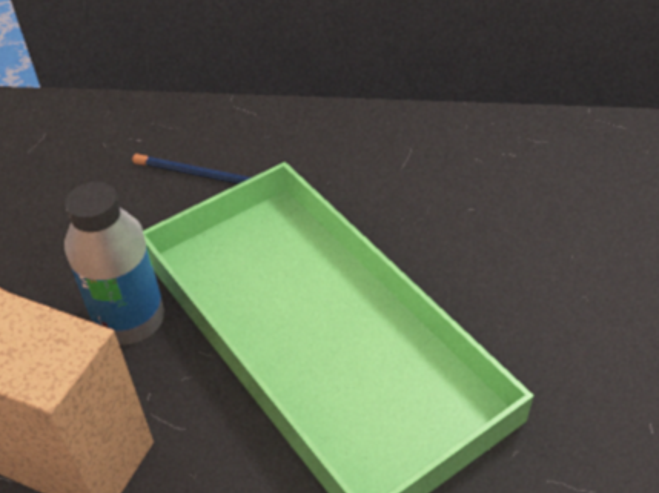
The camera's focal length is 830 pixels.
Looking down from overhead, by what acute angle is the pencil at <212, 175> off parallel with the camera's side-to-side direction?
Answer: 18°
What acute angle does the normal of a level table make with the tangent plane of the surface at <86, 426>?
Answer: 0°
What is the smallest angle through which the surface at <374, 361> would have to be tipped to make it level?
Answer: 0°
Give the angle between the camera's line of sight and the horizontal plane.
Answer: 47°
